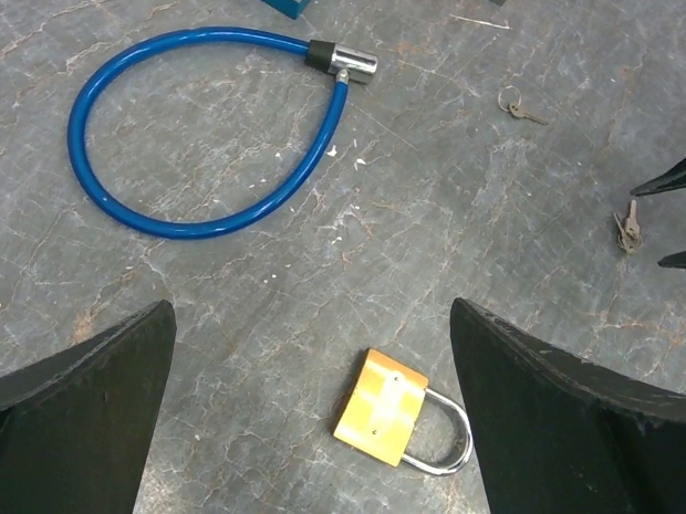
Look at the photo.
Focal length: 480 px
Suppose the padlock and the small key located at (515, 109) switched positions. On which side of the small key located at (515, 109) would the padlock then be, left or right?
Right.

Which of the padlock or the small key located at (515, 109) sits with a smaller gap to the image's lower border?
The padlock.

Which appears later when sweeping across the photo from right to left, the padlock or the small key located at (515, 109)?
The padlock.

